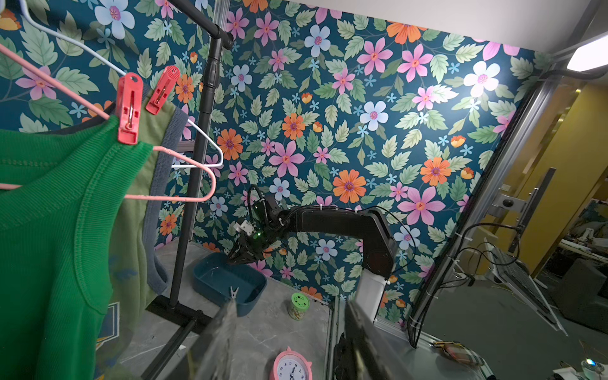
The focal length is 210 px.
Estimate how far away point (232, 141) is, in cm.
88.1
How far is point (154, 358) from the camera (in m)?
0.509
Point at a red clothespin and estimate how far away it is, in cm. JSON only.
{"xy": [169, 77], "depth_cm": 24.2}
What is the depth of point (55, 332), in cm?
18.9
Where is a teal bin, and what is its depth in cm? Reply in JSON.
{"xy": [216, 275], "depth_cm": 81.4}
